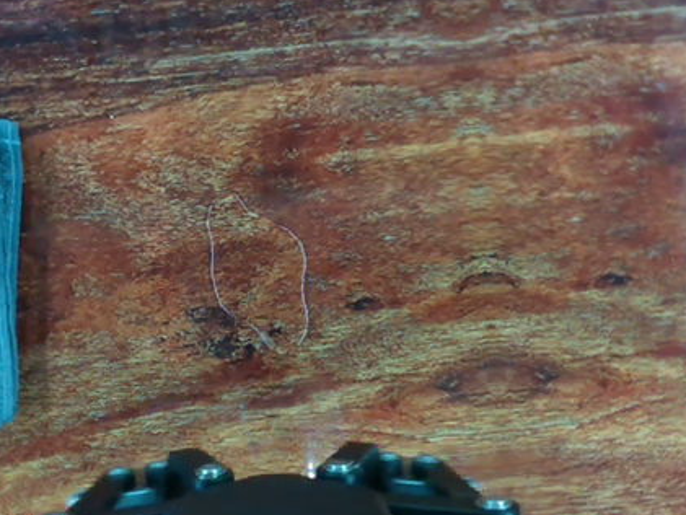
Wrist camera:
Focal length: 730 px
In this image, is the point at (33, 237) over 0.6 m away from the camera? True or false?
false

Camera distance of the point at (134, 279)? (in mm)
439 mm

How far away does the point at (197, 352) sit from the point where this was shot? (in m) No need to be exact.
0.44 m

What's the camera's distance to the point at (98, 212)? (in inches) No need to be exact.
17 in

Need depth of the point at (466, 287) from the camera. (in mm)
457 mm

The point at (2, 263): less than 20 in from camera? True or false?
true

